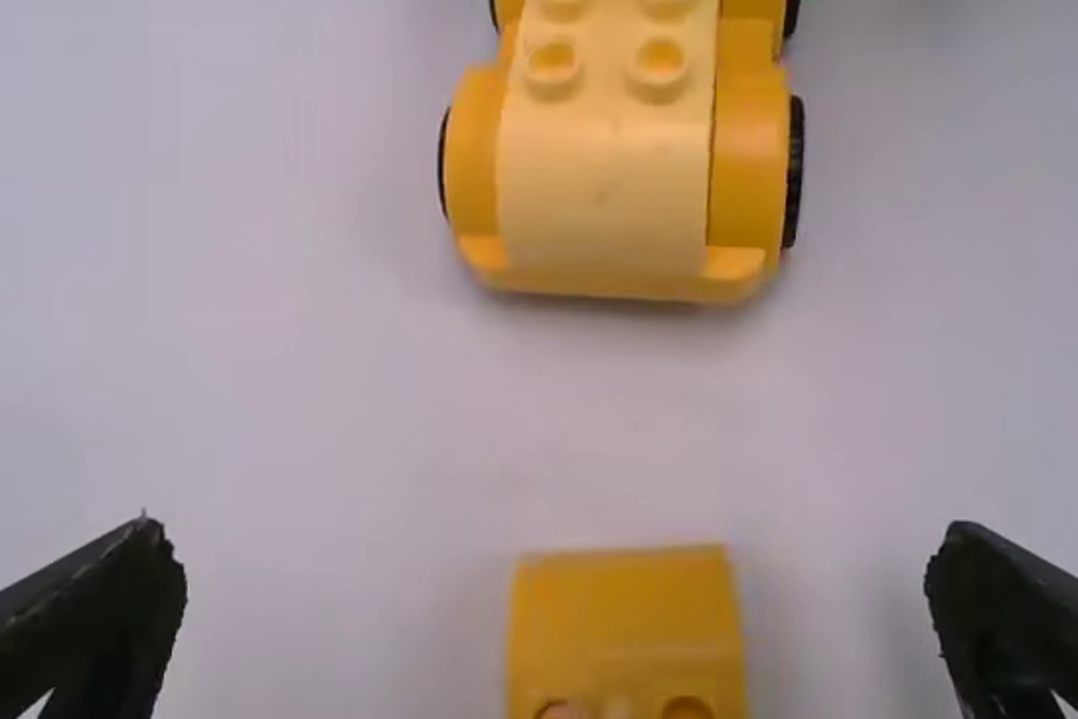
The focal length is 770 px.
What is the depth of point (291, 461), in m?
0.14
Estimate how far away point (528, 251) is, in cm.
12.6
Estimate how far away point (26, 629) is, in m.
0.07
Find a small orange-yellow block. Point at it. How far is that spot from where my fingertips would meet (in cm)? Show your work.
Where the fingertips would meet: pixel (548, 566), depth ≈ 9.5 cm
Small orange-yellow block: pixel (622, 625), depth ≈ 10.2 cm
Ahead = object depth − fingertip depth = 10.2 − 9.5 = 0.7 cm
Right of the fingertips ≈ 1.0 cm
Down from the fingertips ≈ 1.1 cm
Total distance = √(ahead² + right² + down²) = √(0.7² + 1.0² + 1.1²) = 1.6 cm
